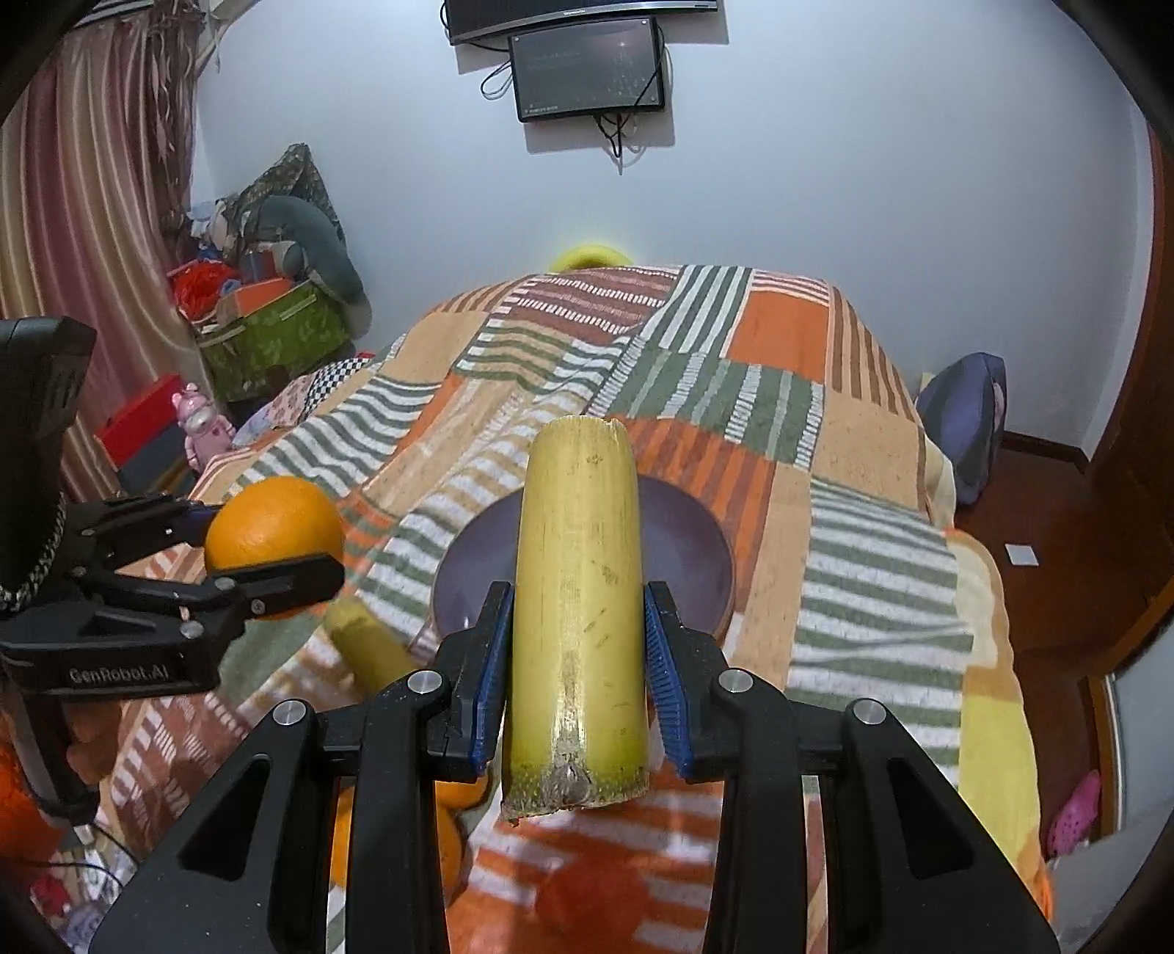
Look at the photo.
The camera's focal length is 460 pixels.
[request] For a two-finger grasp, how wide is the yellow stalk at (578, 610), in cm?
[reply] about 3.0 centimeters
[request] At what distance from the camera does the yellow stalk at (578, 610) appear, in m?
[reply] about 0.097 meters
